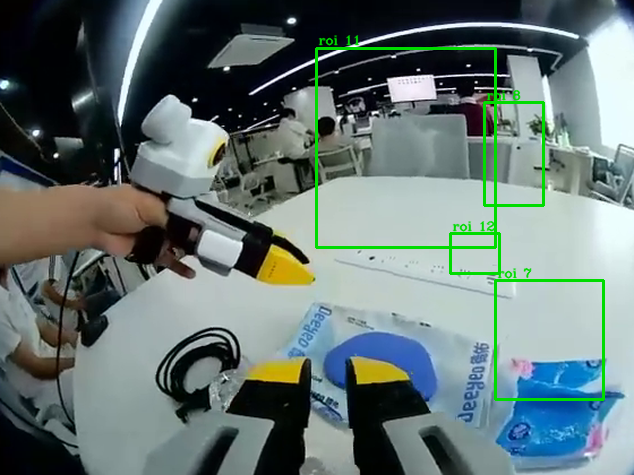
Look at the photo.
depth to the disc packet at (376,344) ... 229 mm.
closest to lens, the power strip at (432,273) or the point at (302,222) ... The power strip at (432,273).
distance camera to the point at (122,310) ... 435 mm.
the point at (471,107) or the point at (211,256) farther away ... The point at (471,107).
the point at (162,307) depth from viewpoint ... 414 mm.
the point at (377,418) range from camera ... 58 mm.
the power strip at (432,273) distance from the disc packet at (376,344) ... 165 mm.
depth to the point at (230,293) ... 414 mm.
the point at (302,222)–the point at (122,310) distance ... 549 mm.
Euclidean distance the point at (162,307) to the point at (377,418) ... 503 mm.
